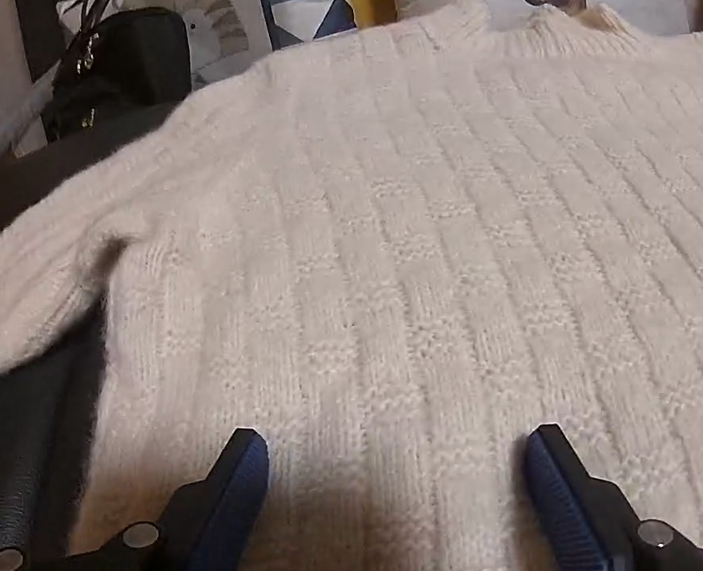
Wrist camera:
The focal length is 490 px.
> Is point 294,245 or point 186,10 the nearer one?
point 294,245
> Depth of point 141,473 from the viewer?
12.3 centimetres
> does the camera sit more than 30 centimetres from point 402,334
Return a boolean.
false
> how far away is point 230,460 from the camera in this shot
10.0 centimetres
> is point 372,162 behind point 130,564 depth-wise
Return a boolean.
true
